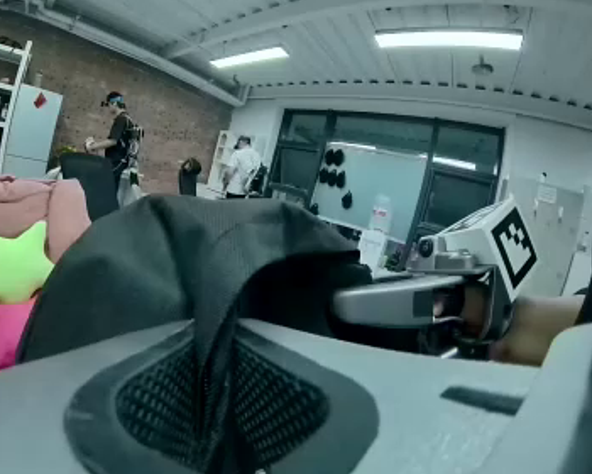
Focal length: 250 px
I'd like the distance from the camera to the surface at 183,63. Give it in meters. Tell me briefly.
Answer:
3.63 meters or so.
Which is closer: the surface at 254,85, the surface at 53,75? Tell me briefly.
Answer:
The nearer one is the surface at 53,75.
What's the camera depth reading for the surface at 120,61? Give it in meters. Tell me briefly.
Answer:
It's about 2.79 meters away.
